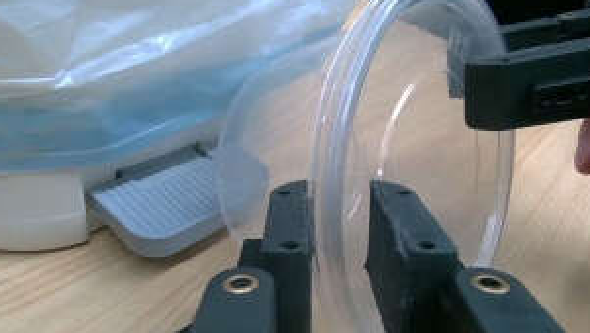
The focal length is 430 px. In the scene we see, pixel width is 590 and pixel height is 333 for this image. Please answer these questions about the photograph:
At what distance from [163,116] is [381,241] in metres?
0.086

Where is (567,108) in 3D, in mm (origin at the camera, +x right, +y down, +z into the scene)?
(85, -18, 133)

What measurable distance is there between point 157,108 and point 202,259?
0.241ft

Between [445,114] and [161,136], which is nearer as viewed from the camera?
[161,136]

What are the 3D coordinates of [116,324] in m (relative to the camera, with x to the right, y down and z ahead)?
(-0.065, 0.057, 0.151)

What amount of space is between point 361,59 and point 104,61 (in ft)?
0.223

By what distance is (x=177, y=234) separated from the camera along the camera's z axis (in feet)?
0.497

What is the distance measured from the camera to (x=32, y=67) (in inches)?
4.17

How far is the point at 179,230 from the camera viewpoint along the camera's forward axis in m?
0.152

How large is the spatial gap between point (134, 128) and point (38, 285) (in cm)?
7.5

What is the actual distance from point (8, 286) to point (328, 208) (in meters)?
0.133

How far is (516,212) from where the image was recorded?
259 millimetres

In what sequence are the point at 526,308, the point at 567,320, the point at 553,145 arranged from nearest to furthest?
the point at 526,308
the point at 567,320
the point at 553,145

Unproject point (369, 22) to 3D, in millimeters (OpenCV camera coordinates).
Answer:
(17, -33, 99)

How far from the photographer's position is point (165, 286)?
168 millimetres

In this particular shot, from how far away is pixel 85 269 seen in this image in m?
0.165

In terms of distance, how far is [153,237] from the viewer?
0.147 m

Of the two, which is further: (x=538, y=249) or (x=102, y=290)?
(x=538, y=249)

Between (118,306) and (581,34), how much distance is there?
205 millimetres

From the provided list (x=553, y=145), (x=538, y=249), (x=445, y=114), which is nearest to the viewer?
(x=445, y=114)

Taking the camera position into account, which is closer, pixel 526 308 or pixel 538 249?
pixel 526 308

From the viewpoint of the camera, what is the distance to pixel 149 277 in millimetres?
169

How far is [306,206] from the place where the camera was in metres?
0.092
